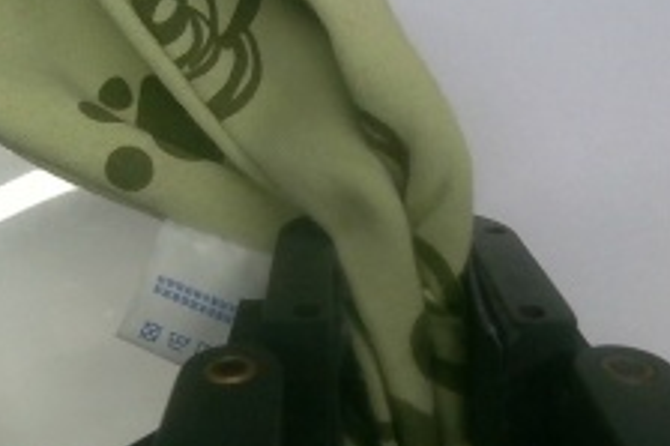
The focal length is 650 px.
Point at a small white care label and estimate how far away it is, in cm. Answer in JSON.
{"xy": [204, 273], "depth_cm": 11.8}
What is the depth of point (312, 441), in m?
0.077
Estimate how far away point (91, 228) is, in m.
0.283
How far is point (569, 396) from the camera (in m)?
0.071
